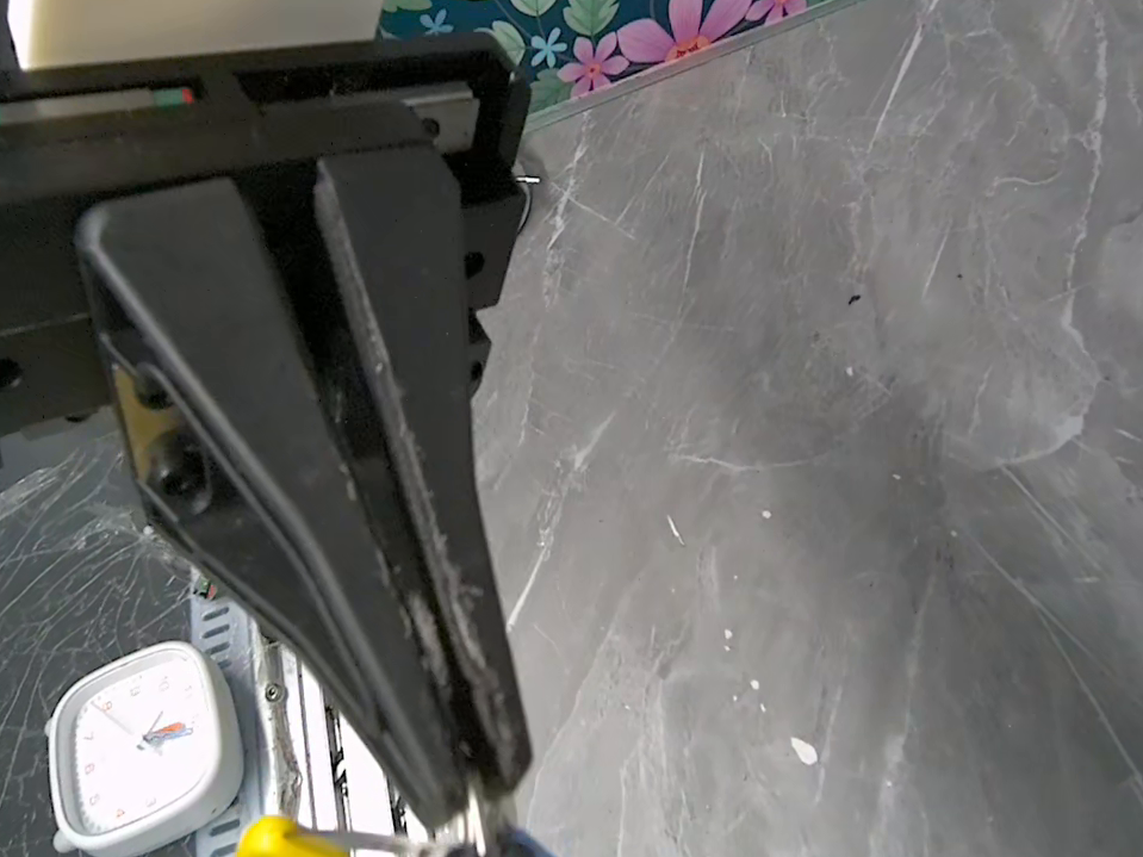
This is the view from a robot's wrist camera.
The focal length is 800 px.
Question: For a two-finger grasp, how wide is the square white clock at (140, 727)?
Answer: 10.0 centimetres

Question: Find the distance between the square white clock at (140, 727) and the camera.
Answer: 43.5 centimetres

